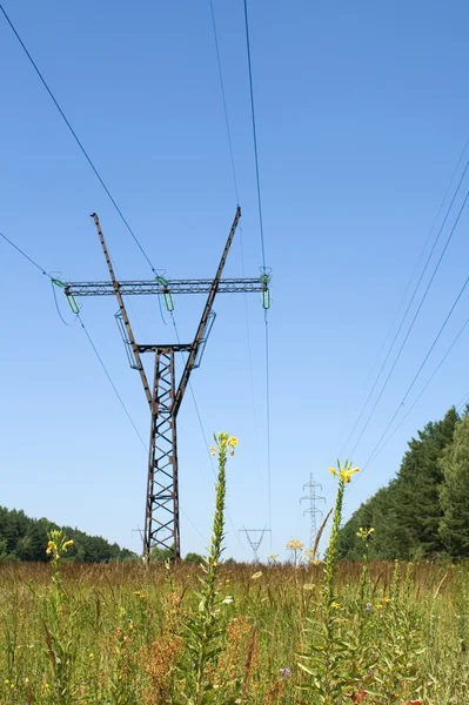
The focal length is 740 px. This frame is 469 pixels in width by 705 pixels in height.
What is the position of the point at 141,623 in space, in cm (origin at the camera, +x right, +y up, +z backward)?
(-70, -205, -560)

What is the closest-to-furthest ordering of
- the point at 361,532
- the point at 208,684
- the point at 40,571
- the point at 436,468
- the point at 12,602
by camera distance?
the point at 208,684, the point at 361,532, the point at 12,602, the point at 40,571, the point at 436,468

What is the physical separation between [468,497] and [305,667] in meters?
56.4

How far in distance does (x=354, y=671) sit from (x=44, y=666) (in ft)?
7.36

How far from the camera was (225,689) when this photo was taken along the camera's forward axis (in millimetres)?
3211

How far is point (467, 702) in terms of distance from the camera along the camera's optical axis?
4117 millimetres

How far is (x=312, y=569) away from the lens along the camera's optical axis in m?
7.56

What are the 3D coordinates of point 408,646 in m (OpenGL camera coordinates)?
(0.78, -1.32, -3.33)

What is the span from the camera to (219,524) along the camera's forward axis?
8.18 ft

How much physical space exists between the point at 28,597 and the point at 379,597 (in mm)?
3507

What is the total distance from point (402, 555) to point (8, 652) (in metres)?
75.5

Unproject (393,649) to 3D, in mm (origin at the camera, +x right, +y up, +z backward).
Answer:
(723, -1353, -3379)

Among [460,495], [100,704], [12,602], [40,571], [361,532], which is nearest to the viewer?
[100,704]

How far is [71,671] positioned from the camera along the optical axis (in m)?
2.67

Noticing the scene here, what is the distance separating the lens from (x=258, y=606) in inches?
258

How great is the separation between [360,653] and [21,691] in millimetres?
1708

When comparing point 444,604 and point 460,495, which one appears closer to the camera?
point 444,604

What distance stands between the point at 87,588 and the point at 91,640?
2910 millimetres

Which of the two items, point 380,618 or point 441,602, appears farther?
point 441,602

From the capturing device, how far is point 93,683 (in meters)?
3.78

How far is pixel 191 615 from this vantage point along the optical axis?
9.55ft

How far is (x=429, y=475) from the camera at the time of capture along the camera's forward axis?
75.8m
